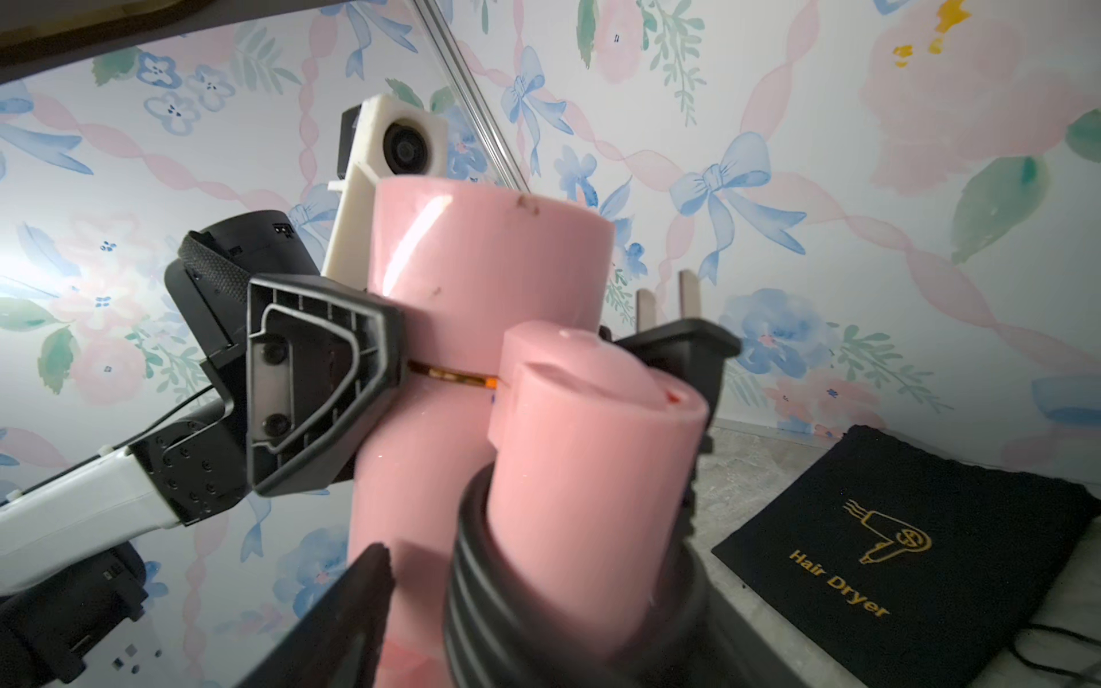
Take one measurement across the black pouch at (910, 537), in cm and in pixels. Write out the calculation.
Physical size ≈ 24.6 cm
Edge pixels: (819, 646), (970, 466)
Apparent size = √((970 − 819)² + (646 − 466)²) = 235 px
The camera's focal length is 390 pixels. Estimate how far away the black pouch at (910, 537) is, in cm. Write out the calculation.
Distance from the camera = focal length × physical size / apparent size = 390 × 24.6 / 235 = 40.8 cm
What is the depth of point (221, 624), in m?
0.683
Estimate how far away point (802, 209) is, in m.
0.424
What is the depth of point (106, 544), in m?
0.241
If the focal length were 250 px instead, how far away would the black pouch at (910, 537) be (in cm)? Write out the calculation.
Distance from the camera = focal length × physical size / apparent size = 250 × 24.6 / 235 = 26.2 cm
